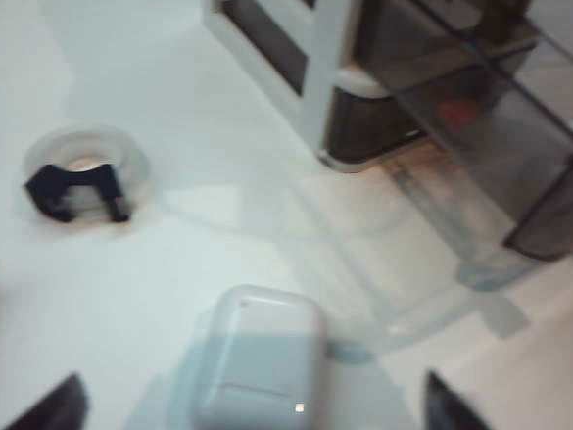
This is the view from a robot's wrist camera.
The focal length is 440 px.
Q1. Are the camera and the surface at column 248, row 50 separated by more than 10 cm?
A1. Yes.

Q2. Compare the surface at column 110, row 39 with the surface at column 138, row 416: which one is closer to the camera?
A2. surface at column 138, row 416

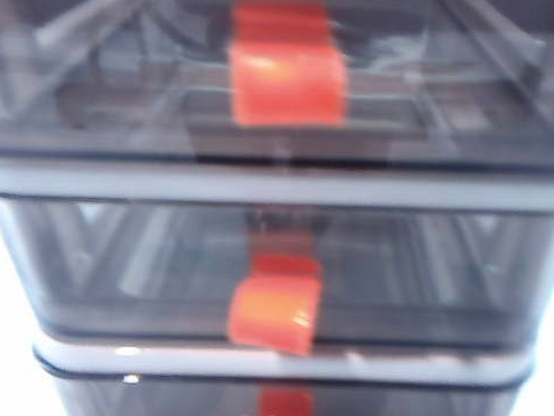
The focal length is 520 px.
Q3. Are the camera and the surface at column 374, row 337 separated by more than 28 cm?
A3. No.

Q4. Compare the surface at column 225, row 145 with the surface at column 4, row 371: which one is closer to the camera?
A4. surface at column 225, row 145

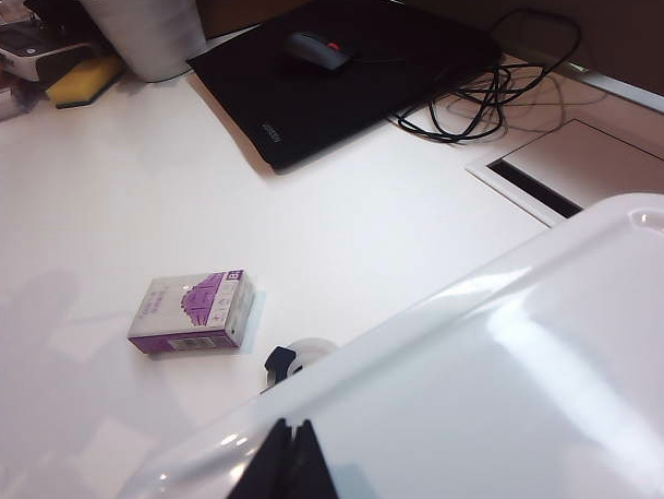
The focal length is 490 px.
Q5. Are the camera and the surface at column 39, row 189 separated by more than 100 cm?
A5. No.

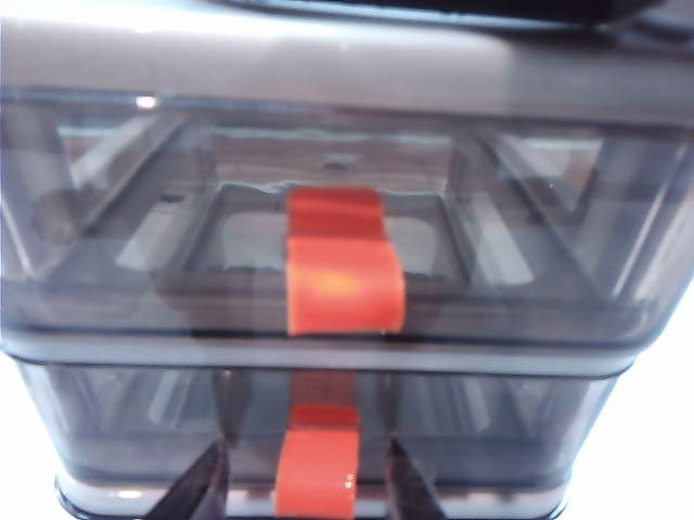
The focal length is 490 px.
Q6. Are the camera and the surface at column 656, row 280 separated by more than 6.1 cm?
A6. Yes.

